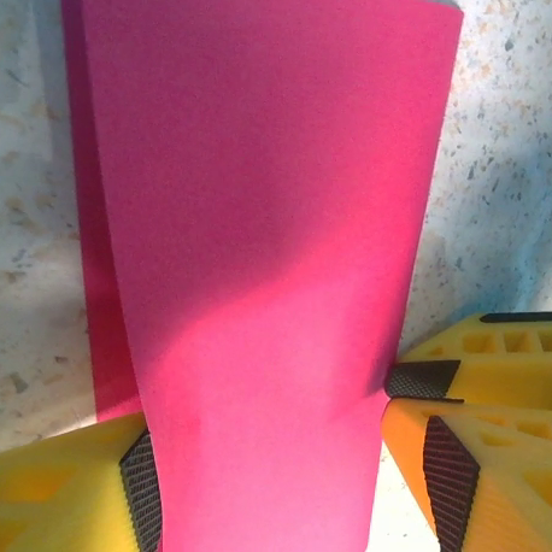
EE-frame delta to the pink sheet at pixel (264, 106):
left: 7 mm, up: 58 mm and forward: 29 mm
